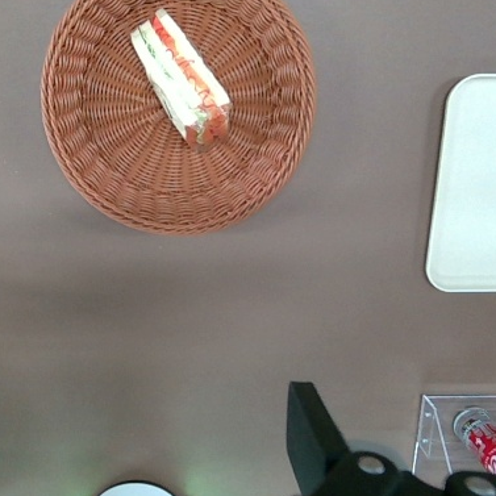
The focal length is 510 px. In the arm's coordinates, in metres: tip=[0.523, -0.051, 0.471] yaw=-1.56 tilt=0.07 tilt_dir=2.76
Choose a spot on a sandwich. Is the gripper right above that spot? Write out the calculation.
Sandwich: at (179, 76)
Going straight down, the gripper lands at: (177, 182)
Gap right in the image ≈ 0.005 m
Gap up in the image ≈ 0.116 m
Image right, in the arm's axes = (cos(yaw), sin(yaw)) = (cos(-1.56), sin(-1.56)) = (0.011, -1.000)
Image up, in the arm's axes = (-sin(yaw), cos(yaw)) = (1.000, 0.011)
Move = gap right × image right + gap up × image up = 0.005 × (0.011, -1.000) + 0.116 × (1.000, 0.011) = (0.116, -0.004) m
Target = tip + move = (0.523, -0.051) + (0.116, -0.004) = (0.639, -0.055) m
Distance to move = √(0.116² + (-0.004)²) = 0.116 m
Lined up (within 0.02 m)? 0.116 ≥ 0.02, so no
